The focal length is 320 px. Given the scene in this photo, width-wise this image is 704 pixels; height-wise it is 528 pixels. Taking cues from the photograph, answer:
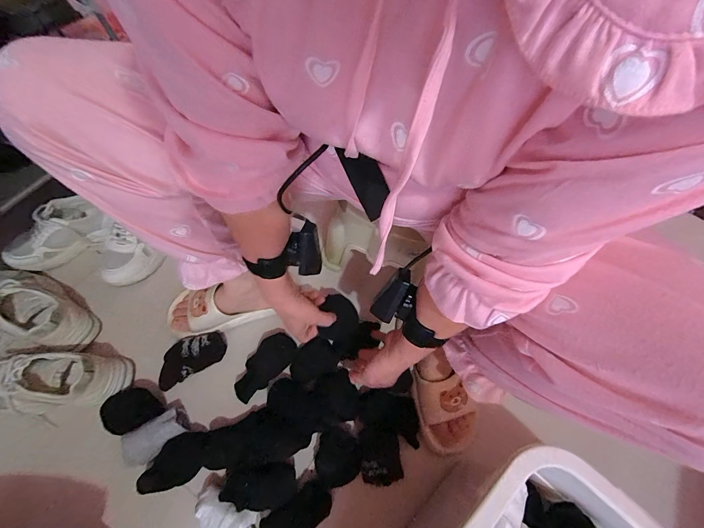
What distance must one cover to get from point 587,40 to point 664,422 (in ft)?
0.772

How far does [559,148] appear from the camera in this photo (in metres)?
0.170

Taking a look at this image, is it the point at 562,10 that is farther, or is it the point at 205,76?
the point at 205,76

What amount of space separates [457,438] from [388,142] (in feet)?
1.672

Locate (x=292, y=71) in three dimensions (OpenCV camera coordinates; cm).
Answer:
(-3.9, -12.4, 20.9)

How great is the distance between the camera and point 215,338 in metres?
0.603

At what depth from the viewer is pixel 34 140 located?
281mm

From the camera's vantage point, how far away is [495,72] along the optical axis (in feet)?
0.521

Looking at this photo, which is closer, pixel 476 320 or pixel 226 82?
pixel 226 82

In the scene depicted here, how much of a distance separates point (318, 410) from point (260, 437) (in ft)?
0.347

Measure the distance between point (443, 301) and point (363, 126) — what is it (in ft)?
0.604

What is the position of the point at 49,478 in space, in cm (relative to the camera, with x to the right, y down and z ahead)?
(-53.7, 38.2, 57.3)

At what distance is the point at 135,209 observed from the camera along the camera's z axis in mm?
362

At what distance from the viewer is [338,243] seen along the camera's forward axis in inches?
24.79

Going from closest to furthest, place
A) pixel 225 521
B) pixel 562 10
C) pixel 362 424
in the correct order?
pixel 562 10, pixel 225 521, pixel 362 424

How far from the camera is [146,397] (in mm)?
583

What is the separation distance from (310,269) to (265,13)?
31.4cm

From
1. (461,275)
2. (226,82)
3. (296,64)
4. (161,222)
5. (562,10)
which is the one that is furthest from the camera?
(161,222)

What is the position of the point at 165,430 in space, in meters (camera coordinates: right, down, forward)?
(-0.307, 0.273, 0.530)

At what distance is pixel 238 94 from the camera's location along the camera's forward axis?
0.772 ft

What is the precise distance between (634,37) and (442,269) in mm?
231

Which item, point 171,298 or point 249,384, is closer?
point 249,384

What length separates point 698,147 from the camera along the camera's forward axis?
132 millimetres
